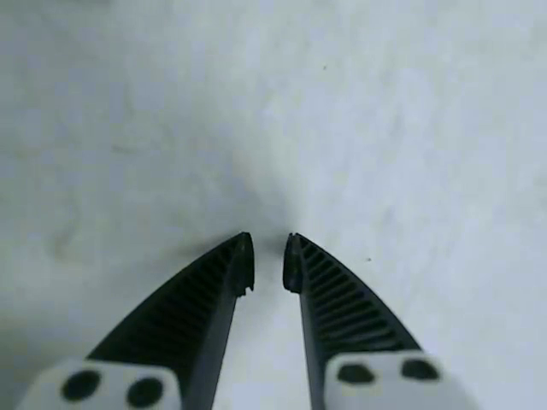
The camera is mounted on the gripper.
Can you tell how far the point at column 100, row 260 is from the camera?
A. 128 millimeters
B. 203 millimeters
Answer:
A
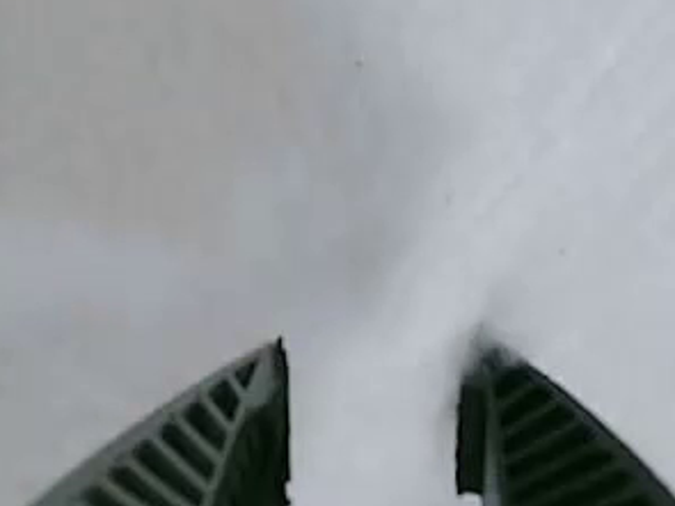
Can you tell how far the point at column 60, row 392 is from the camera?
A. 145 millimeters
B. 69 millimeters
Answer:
A
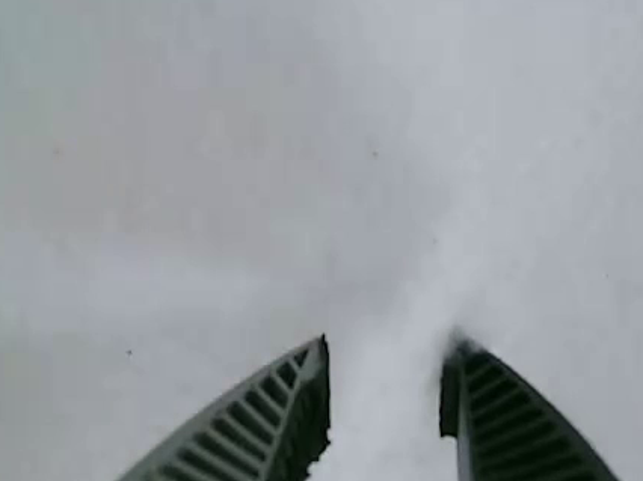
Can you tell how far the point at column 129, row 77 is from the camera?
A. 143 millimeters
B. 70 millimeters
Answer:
A
